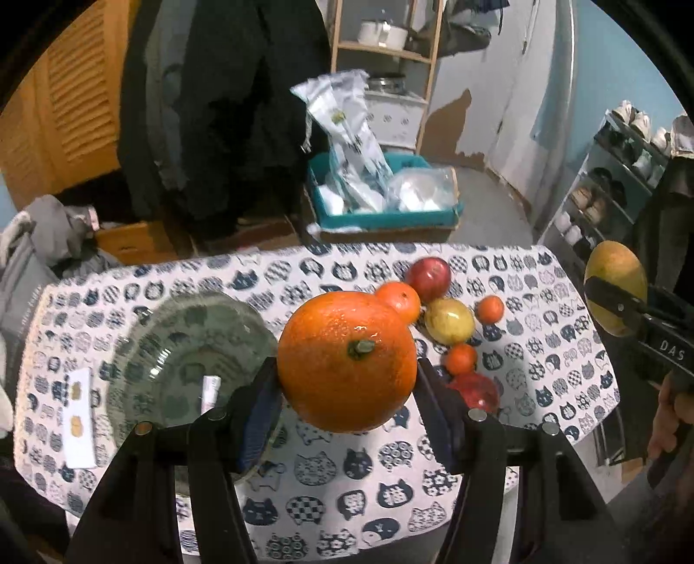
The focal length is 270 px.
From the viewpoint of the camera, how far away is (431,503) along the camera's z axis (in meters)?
0.20

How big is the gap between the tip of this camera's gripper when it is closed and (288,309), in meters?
0.22

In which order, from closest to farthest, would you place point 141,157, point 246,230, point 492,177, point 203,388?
point 203,388 < point 141,157 < point 246,230 < point 492,177

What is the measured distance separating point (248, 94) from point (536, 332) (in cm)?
70.6

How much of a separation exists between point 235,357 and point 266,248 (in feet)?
1.55

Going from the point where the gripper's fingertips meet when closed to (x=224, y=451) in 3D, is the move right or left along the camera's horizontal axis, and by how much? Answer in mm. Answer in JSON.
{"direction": "left", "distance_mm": 34}

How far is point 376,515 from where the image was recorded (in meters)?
0.20

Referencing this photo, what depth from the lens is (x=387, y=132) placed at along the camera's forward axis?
26.64 inches

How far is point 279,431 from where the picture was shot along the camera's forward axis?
24.9 centimetres

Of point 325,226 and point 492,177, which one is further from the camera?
point 492,177

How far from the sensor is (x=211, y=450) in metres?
0.06

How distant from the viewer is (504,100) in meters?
1.20

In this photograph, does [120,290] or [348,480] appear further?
[120,290]

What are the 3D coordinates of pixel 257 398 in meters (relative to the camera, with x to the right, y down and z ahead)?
(-0.030, 0.036, 0.082)

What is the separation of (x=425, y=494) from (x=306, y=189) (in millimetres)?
639

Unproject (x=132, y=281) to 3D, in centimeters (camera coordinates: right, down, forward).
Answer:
(-35.1, -1.9, 33.6)

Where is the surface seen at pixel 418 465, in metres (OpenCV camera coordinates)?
(0.081, 0.192, 0.243)

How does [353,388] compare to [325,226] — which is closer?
[353,388]

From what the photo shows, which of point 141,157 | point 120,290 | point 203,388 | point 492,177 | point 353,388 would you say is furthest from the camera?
point 492,177

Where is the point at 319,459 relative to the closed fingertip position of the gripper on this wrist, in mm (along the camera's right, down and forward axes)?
(-26, 133, 99)

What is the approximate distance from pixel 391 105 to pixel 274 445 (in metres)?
0.81

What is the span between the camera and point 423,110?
0.62 meters

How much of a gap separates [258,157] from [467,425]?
65.0 cm

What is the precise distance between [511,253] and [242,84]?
0.63 m

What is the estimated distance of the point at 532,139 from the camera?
119.9 centimetres

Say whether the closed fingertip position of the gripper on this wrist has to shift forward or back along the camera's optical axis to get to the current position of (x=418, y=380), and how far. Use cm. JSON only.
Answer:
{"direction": "back", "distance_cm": 2.8}

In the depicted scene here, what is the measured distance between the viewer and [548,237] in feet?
3.46
